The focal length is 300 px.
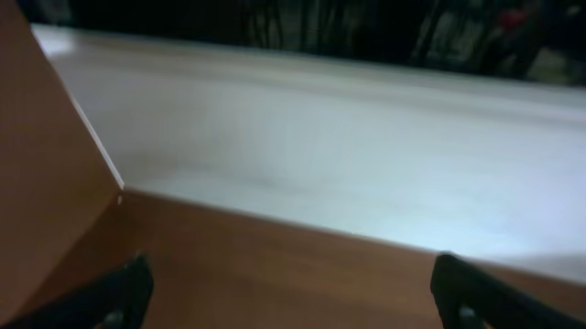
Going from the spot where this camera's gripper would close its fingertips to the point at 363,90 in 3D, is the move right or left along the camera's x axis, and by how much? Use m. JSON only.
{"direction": "right", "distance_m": 0.104}

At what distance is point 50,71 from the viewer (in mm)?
545

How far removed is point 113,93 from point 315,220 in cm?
49.1

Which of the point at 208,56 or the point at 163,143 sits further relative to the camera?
the point at 163,143

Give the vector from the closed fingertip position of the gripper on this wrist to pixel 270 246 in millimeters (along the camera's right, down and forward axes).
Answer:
(-52, 148, 569)

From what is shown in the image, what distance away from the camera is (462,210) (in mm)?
559

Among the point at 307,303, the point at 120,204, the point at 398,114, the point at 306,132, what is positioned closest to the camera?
the point at 398,114

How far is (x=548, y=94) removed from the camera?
1.305 ft

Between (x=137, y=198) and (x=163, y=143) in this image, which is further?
(x=137, y=198)

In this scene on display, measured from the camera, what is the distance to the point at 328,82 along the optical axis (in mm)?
447

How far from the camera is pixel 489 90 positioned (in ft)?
1.340

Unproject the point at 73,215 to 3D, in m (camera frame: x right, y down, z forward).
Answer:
(-0.484, 0.110, 0.645)

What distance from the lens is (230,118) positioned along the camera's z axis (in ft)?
1.764

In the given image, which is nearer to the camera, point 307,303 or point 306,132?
point 306,132

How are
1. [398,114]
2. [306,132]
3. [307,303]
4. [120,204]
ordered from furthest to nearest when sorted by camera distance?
[120,204]
[307,303]
[306,132]
[398,114]

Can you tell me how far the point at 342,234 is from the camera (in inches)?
27.11

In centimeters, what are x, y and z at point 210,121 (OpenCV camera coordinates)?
(-15.7, -8.2, 55.4)

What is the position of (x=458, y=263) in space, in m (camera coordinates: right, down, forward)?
(0.046, 0.028, 0.083)

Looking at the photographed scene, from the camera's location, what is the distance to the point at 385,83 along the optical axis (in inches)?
16.90

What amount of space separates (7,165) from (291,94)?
0.499m

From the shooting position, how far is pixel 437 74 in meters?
0.420

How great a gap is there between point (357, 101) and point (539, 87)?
246mm

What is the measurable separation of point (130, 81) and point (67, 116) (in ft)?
0.586

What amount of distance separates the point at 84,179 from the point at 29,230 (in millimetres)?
141

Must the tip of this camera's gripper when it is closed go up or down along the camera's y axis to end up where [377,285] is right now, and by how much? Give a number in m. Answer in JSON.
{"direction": "down", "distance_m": 0.212}

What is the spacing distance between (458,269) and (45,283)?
2.556ft

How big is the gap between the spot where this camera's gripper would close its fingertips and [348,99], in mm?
394
